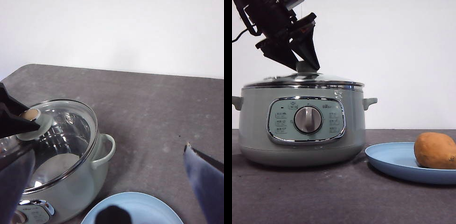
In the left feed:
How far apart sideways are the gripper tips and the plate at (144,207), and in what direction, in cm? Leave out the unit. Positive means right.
+6.7
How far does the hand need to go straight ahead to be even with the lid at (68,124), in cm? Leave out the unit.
34.3
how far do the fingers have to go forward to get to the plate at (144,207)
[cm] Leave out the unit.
20.5
